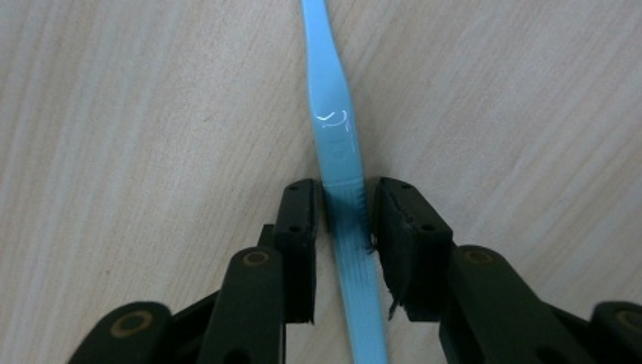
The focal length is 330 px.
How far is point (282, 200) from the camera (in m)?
0.082
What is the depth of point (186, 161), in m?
0.103
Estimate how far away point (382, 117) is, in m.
0.100
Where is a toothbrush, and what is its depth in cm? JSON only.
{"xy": [329, 91], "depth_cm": 9.3}
